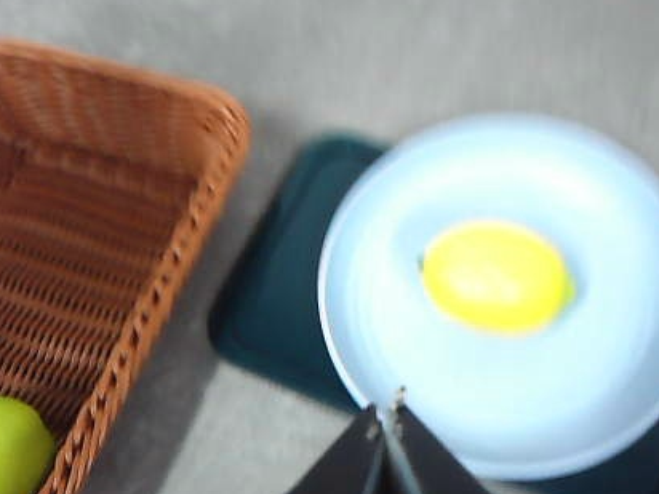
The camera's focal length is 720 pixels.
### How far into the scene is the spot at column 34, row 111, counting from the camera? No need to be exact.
about 0.46 m

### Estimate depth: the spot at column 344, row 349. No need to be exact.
about 0.37 m

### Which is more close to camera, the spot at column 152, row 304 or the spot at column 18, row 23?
the spot at column 152, row 304

